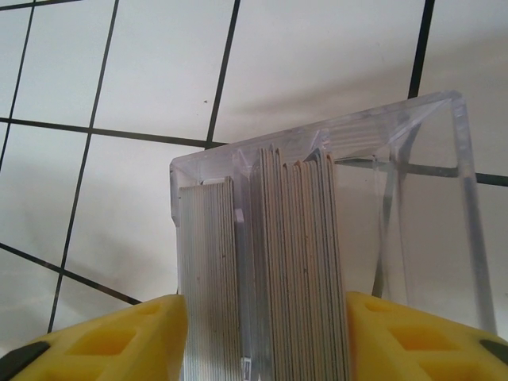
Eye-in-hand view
What lateral offset do the fingertips have to make up to be aligned with the credit cards at (294, 261)? I need it in centimetres. Count right as positive. 0.9
How should the TCP move vertically in its camera image, up or down, to point straight at the credit cards at (294, 261)? up
Need depth of the credit cards at (294, 261) from the camera. I need it in centimetres. 8.3
